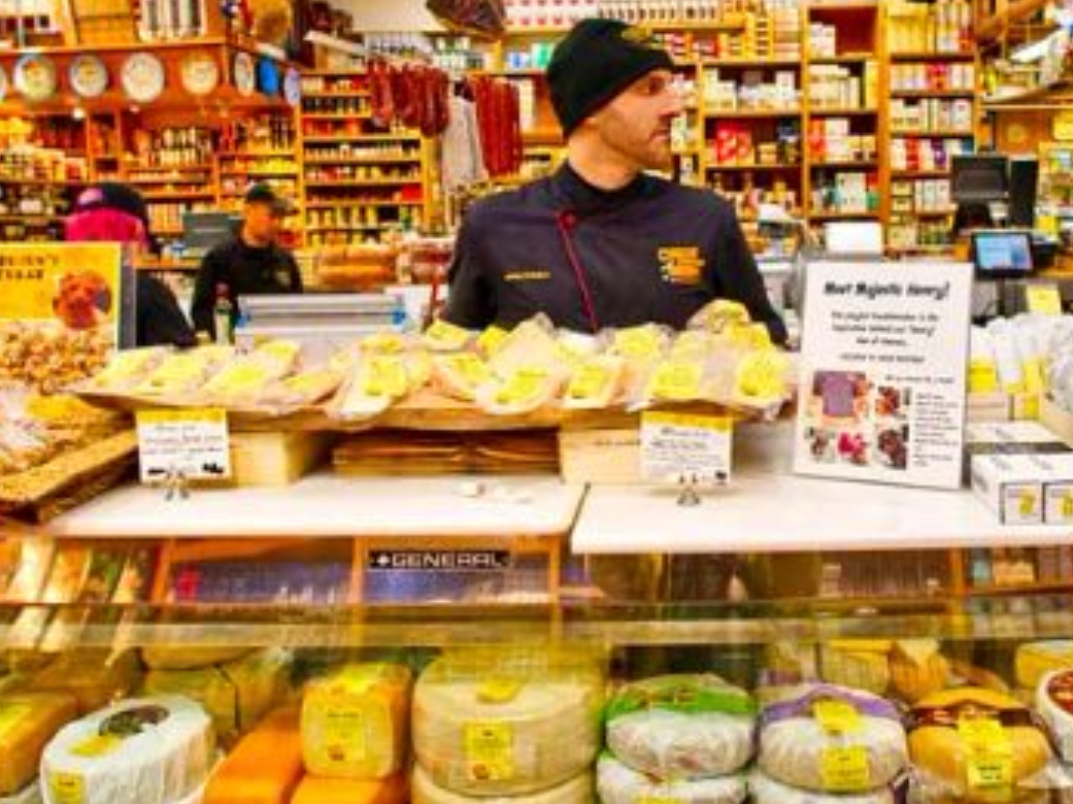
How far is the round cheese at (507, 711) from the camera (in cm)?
139.9
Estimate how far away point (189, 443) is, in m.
1.560
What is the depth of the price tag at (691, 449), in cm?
149.6
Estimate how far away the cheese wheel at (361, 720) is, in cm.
145.6
